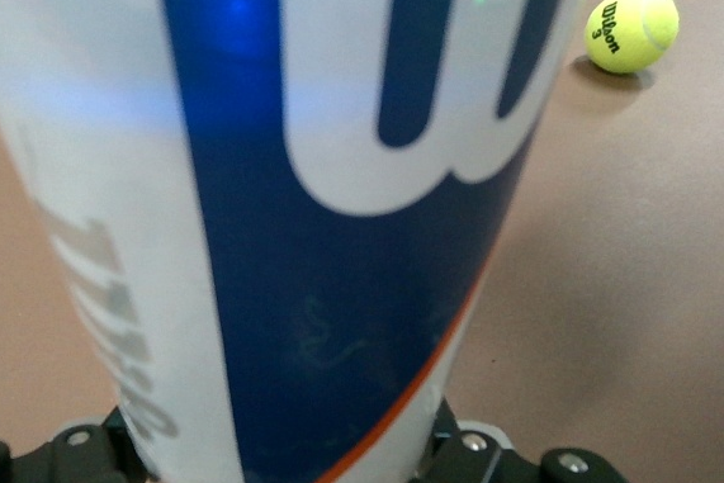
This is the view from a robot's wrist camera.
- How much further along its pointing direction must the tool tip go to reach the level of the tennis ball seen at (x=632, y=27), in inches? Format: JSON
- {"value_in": 10.6}
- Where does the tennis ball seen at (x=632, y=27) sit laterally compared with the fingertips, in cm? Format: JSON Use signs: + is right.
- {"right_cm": 27.4}
